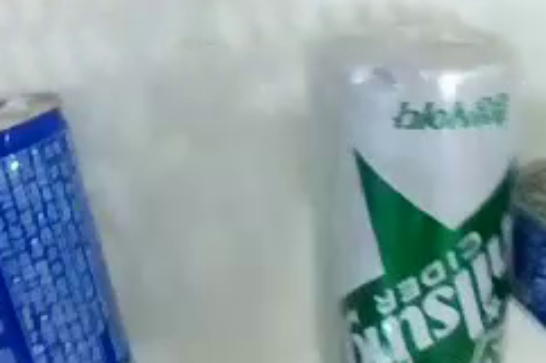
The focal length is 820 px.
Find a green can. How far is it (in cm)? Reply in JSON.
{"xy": [420, 103], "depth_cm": 20.8}
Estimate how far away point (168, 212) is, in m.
0.259
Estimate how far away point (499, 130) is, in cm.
21.4
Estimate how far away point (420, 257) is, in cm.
21.9
